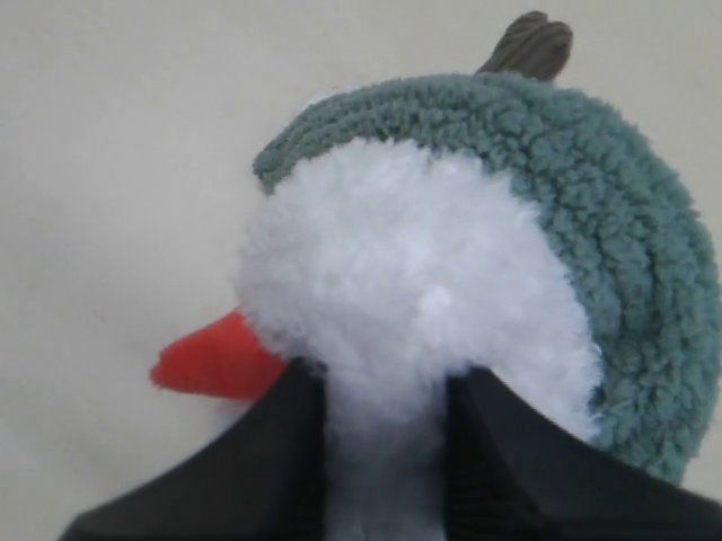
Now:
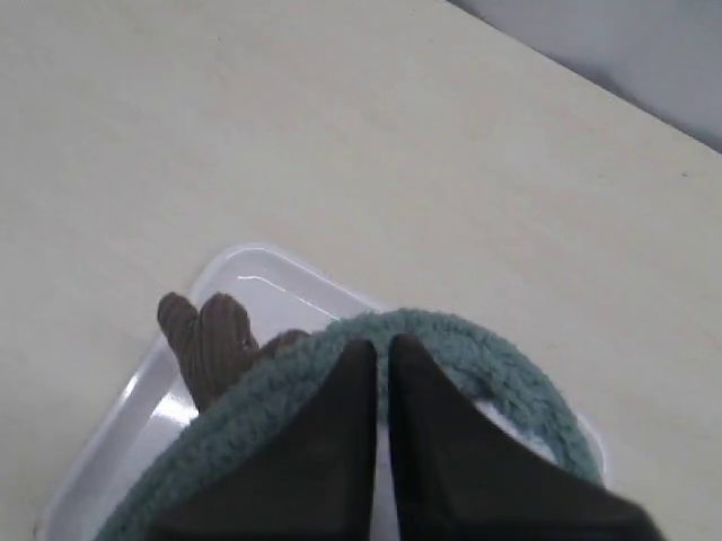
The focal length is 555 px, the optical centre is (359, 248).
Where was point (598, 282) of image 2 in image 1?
[649, 105]
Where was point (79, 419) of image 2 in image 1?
[23, 171]
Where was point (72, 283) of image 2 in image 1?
[28, 33]
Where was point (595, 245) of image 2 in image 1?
[658, 60]
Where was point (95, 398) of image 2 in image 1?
[40, 153]
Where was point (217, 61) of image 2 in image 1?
out of view
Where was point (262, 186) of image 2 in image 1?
out of view
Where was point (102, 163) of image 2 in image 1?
out of view
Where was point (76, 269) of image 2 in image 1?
[33, 19]
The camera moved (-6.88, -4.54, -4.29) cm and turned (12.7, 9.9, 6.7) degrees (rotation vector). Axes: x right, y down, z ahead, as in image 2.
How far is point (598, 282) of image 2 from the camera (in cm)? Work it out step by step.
Match in image 1: (649, 105)
Lens distortion: small
Without the rotation = (649, 105) rotated by (-12.7, -9.9, -6.7) degrees = (519, 212)
Disparity in x = 519 - 598 = -79 px
Pixels from centre = 519 - 359 = 160 px
Depth = (focal length * move right - pixels from centre * move ahead) / disparity = (555 * (-6.88) - 160 * (-4.29)) / (-79) = (-3818.4 - (-686.4)) / (-79) = -3132 / (-79) = 39.6 cm
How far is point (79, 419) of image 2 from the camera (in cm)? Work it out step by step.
Match in image 1: (23, 171)
Lens distortion: small
Without the rotation = (23, 171) rotated by (-12.7, -9.9, -6.7) degrees = (-126, 344)
Disparity in x = -126 - 79 = -205 px
Pixels from centre = -126 - 359 = -485 px
Depth = (focal length * move right - pixels from centre * move ahead) / disparity = (555 * (-6.88) - (-485) * (-4.29)) / (-205) = (-3818.4 - 2080.65) / (-205) = -5899.05 / (-205) = 28.8 cm
